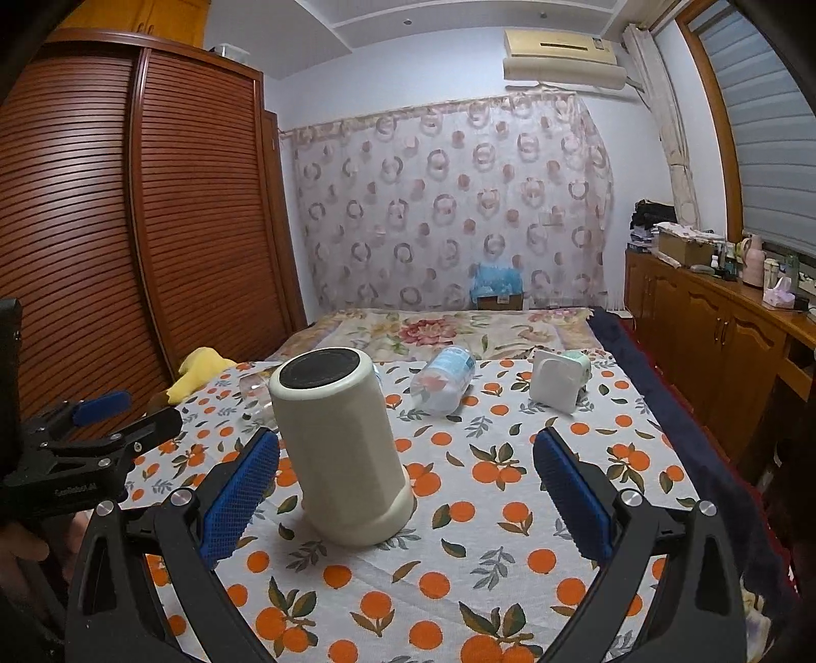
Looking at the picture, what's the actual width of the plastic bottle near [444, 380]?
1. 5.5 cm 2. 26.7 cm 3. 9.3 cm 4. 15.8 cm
1. 5.5 cm
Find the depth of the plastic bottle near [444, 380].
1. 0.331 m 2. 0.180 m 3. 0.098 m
1. 0.331 m
